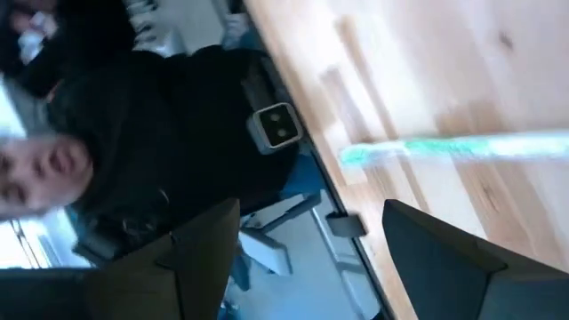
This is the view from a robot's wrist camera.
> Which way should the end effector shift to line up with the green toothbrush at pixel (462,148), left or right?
right
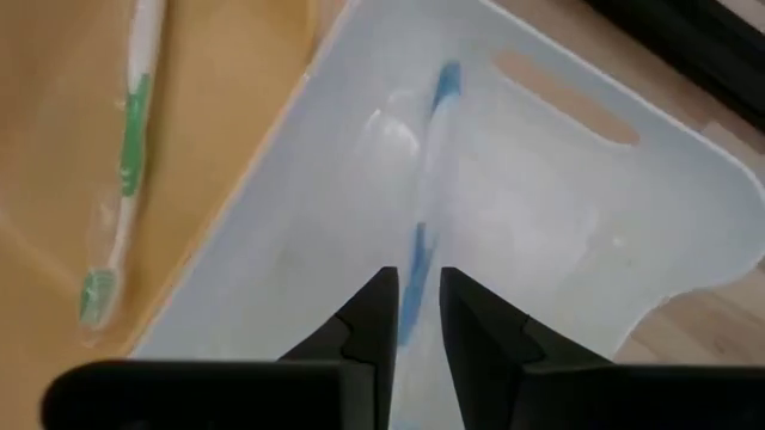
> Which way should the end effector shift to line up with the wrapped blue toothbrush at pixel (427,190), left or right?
right
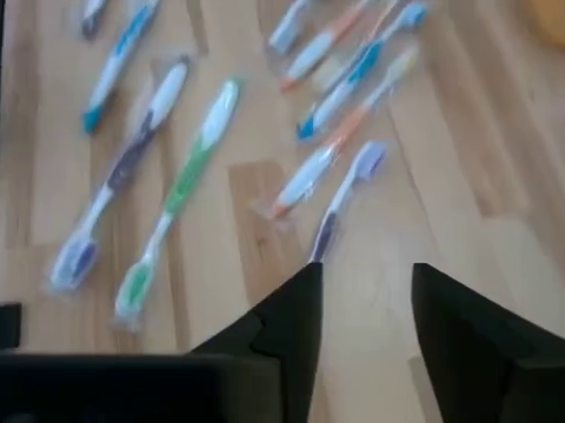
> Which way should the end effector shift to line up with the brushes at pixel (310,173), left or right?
left
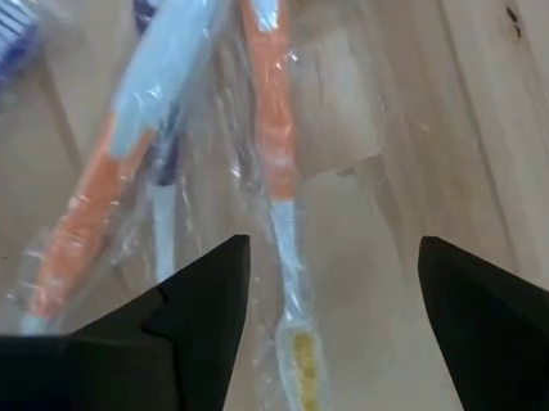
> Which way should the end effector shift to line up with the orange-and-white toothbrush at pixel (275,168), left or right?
left
